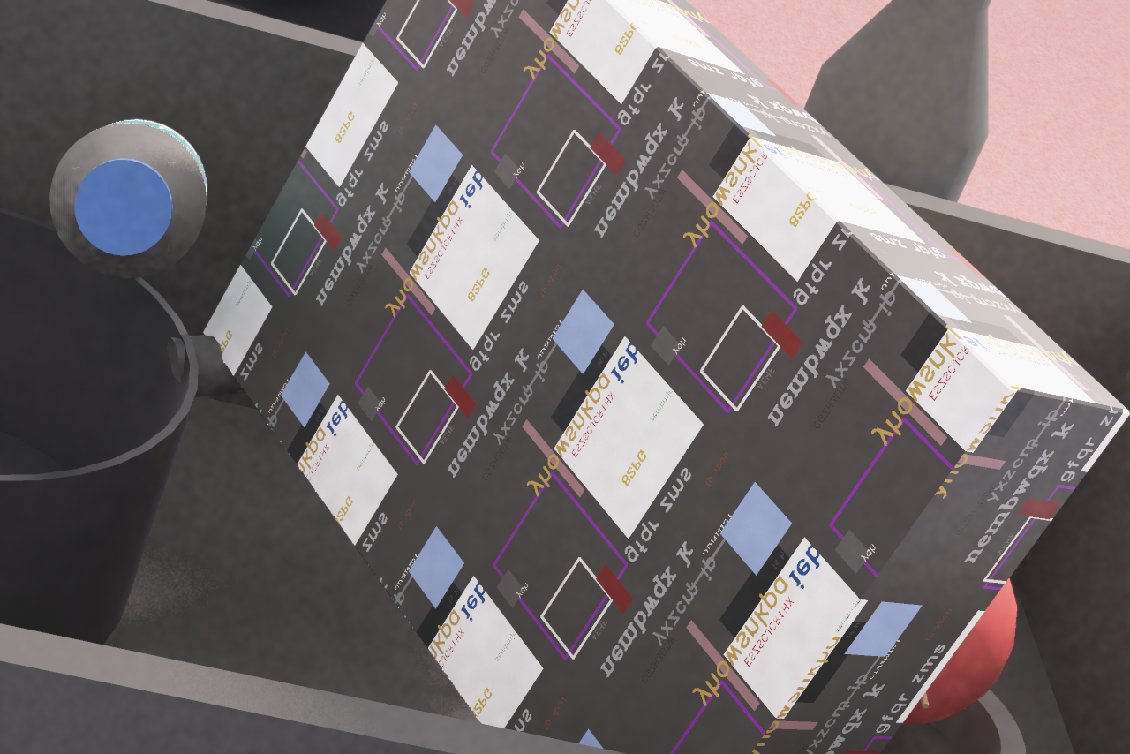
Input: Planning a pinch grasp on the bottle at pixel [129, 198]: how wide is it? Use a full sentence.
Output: The estimated width of the bottle at pixel [129, 198] is 0.052 metres.
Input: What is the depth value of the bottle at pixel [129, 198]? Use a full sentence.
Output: The estimated depth of the bottle at pixel [129, 198] from the camera is 0.754 metres.
